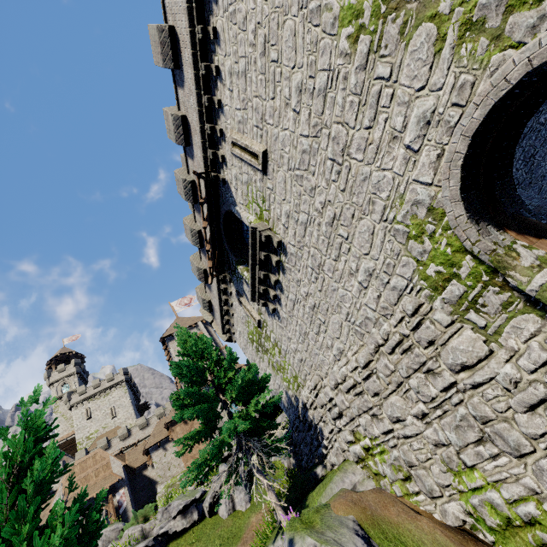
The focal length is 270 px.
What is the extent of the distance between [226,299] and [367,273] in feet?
39.3

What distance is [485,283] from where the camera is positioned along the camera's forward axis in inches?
192

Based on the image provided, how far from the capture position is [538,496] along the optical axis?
15.1ft

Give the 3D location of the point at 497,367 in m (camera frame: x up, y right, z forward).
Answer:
(-1.69, 4.06, 4.95)

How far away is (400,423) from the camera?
7141 millimetres

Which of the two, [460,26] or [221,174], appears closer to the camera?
[460,26]

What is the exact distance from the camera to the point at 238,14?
7844 millimetres

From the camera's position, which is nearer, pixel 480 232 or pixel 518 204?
pixel 480 232

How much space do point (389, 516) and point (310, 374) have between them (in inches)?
235

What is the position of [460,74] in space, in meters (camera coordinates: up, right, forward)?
(3.04, 2.86, 4.19)

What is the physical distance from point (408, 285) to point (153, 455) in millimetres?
35843

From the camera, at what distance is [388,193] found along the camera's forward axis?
5.86 meters

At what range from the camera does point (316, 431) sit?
1180 centimetres

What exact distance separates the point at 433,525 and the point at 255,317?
10.4 metres

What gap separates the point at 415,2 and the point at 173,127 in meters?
11.3

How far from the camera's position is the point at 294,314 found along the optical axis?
11156 mm

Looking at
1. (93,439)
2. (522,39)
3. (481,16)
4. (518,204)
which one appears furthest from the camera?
(93,439)

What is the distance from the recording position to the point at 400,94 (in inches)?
196

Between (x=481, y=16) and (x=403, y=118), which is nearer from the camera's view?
(x=481, y=16)

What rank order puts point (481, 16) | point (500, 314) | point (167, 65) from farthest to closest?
point (167, 65)
point (500, 314)
point (481, 16)

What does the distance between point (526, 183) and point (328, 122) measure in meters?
18.6

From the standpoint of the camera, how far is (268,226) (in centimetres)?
1044

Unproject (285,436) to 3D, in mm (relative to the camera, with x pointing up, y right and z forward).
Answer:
(-6855, 486, 11516)
